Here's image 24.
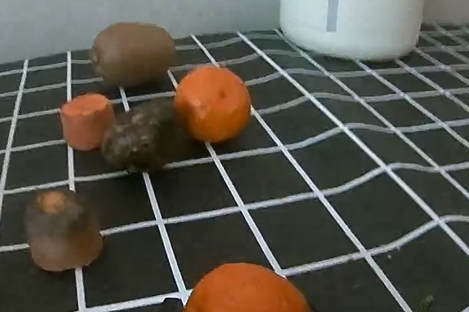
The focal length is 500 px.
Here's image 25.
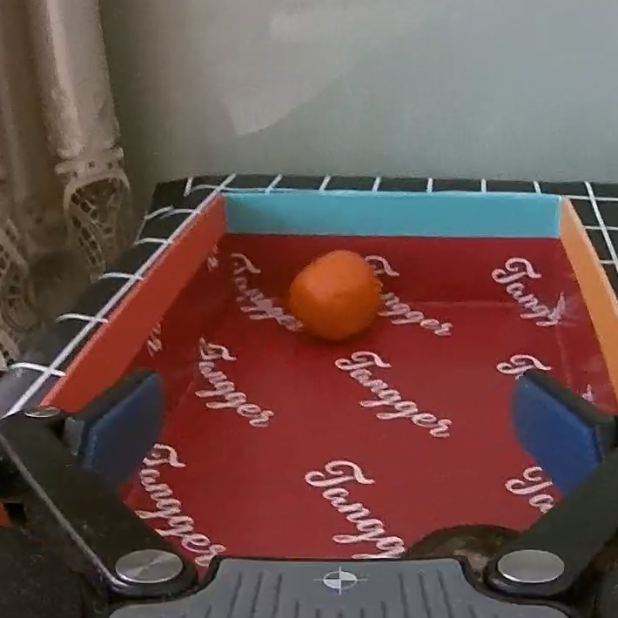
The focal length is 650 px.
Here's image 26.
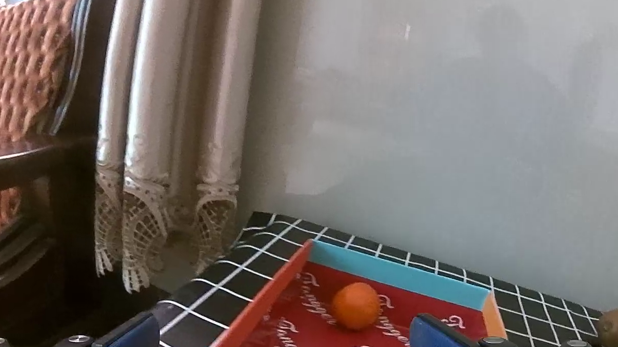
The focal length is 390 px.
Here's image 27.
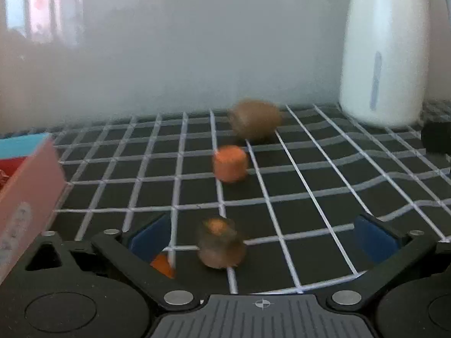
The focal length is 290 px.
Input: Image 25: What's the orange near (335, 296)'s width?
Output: I'd estimate 1.6 inches.
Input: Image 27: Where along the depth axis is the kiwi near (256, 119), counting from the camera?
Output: I'd estimate 12.4 inches.
